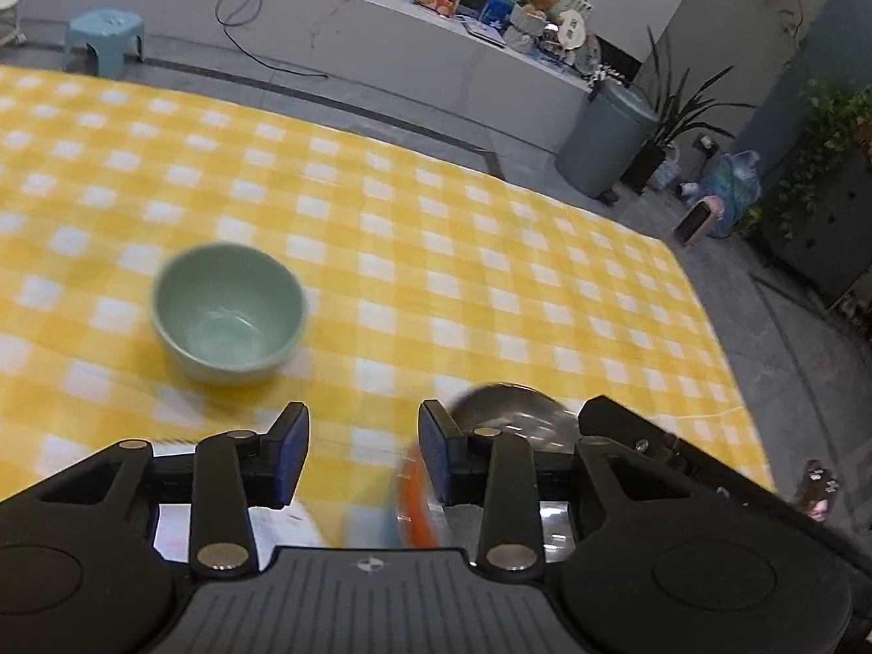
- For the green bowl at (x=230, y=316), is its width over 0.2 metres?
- No
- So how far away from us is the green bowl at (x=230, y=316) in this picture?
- 310 millimetres
